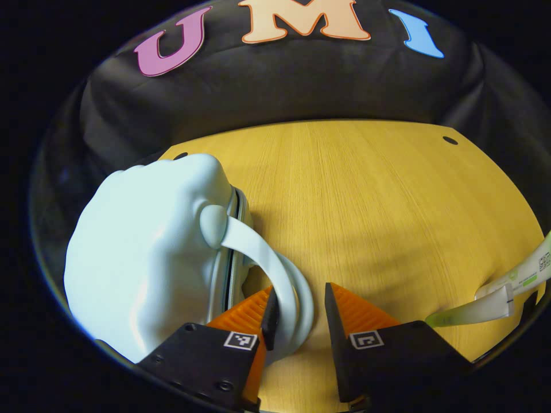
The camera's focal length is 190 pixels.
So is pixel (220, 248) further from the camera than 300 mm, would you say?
No

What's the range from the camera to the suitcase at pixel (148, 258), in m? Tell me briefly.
From where the picture was taken, the suitcase at pixel (148, 258) is about 0.093 m away.

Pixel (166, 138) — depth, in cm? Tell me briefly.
The distance between the lens and pixel (166, 138) is 56.2 cm.

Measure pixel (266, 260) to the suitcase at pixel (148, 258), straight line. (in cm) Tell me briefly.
The distance from pixel (266, 260) to the suitcase at pixel (148, 258) is 8.4 cm.

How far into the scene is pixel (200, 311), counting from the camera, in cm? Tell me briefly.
From where the picture was taken, pixel (200, 311) is about 10.7 cm away.

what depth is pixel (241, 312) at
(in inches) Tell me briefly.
The distance from the camera to pixel (241, 312) is 3.5 in.

